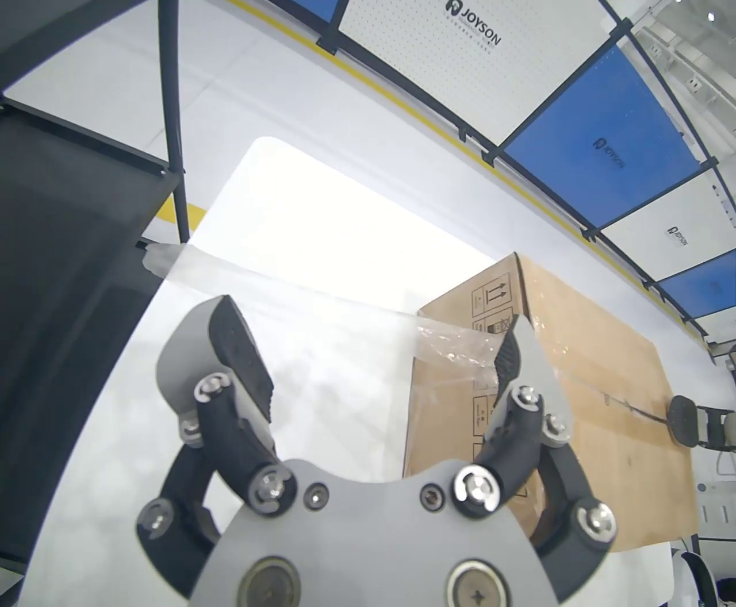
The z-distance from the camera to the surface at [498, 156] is 2.257 m.
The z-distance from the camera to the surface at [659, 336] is 2.909 m.
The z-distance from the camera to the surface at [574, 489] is 0.067 m.
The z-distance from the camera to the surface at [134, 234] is 0.474 m.
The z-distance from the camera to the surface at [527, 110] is 1.927 m.
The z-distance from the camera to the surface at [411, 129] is 1.905 m.
